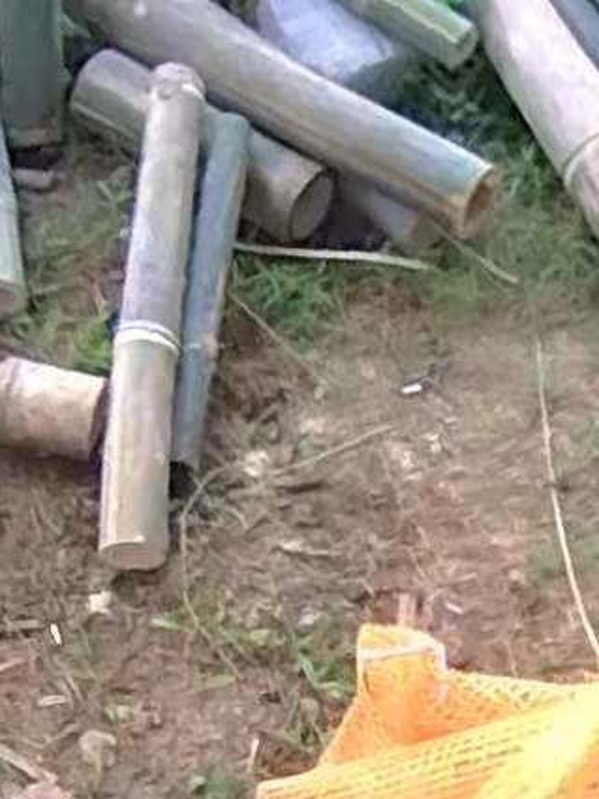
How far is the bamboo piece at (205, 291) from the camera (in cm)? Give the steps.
Opposite edges: (234, 113), (175, 463)
Actual size: about 33.9 cm
Size in pixels = sqrt((234 - 175)^2 + (463 - 113)^2) = 355 px
Focal length: about 1100 px
Depth = focal length * actual size / size in pixels = 1100 * 33.9 / 355 = 105.0 cm
